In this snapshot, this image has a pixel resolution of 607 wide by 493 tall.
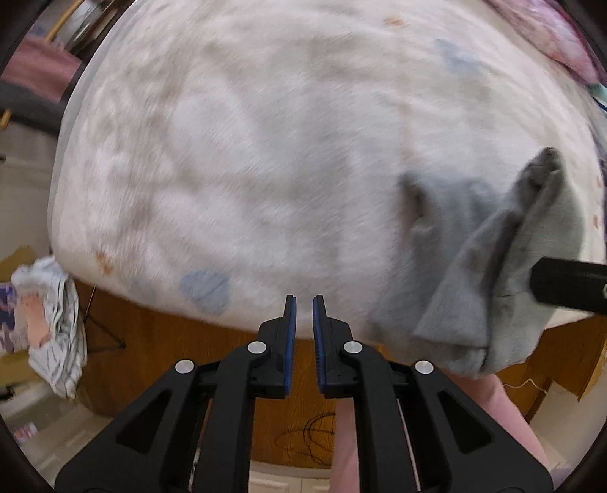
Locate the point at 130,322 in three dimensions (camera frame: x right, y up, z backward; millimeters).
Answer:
(-876, -381, -902)

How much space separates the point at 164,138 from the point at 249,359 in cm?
28.7

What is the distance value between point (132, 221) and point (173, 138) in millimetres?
116

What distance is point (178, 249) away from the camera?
0.24m

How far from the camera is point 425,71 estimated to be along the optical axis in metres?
0.23

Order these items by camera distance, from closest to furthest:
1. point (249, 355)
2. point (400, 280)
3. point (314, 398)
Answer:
1. point (249, 355)
2. point (400, 280)
3. point (314, 398)

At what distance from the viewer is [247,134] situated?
236 mm

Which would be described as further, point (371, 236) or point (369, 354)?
point (371, 236)

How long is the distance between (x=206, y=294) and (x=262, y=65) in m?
0.29

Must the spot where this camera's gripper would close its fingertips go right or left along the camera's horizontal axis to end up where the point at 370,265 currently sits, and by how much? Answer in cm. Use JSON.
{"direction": "right", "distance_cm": 6.9}

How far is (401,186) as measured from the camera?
236 mm

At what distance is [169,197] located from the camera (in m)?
0.24

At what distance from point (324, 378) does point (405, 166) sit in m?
0.24

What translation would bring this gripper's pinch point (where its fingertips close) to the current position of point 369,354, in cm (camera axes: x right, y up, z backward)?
(2.3, -0.2, 5.7)

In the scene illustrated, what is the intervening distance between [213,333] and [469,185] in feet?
3.22

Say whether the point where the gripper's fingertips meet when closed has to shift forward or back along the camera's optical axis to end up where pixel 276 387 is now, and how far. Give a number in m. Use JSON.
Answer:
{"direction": "back", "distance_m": 0.066}

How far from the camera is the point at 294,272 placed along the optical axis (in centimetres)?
23.9

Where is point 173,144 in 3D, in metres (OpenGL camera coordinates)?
(-0.160, 0.126, -0.235)

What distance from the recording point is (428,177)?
235 millimetres

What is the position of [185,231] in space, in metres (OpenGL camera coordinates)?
(-0.131, 0.018, -0.236)

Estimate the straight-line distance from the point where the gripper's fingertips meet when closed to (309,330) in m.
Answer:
0.12

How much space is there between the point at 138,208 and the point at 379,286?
0.30 meters

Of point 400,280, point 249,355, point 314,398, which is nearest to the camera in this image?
point 249,355

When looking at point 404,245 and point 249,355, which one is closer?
point 249,355

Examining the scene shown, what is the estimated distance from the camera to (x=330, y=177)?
23.6 centimetres

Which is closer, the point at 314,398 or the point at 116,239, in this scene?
the point at 116,239

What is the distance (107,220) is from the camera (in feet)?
0.77
